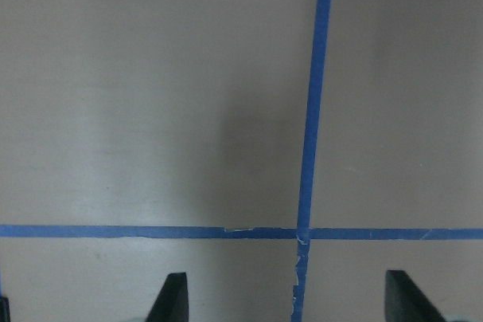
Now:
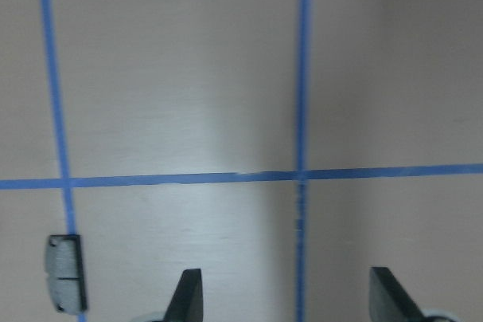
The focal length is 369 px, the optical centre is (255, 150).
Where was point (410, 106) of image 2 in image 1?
[443, 158]
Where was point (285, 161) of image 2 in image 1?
[283, 216]
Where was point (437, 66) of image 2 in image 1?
[479, 113]
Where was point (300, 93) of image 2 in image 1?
[312, 134]
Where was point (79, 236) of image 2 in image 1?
[6, 298]
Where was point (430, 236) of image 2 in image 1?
[444, 306]
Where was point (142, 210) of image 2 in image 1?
[94, 269]
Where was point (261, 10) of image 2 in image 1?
[271, 23]
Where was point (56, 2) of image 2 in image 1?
out of view
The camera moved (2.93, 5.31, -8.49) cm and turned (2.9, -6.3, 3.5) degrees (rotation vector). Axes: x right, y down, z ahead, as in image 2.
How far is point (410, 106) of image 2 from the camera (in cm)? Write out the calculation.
In image 1: (443, 158)
Lens distortion: small
With the camera's turn undone = (443, 158) rotated by (-2.9, 6.3, -3.5) degrees = (498, 164)
Parallax in x = 498 − 410 = 88 px
Pixels from centre = 498 − 255 = 243 px
Depth = (focal length × move right − pixels from centre × move ahead) / parallax = (369 × 2.93 − 243 × (-8.49)) / 88 = (1081.17 − (-2063.07)) / 88 = 3144.24 / 88 = 35.7 cm
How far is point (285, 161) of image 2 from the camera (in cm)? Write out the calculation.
In image 1: (283, 216)
Lens distortion: small
With the camera's turn undone = (283, 216) rotated by (-2.9, 6.3, -3.5) degrees = (330, 233)
Parallax in y = 233 − 161 = 72 px
Pixels from centre = 233 − 150 = 83 px
Depth = (focal length × move down − pixels from centre × move ahead) / parallax = (369 × 5.31 − 83 × (-8.49)) / 72 = (1959.39 − (-704.67)) / 72 = 2664.06 / 72 = 37.0 cm
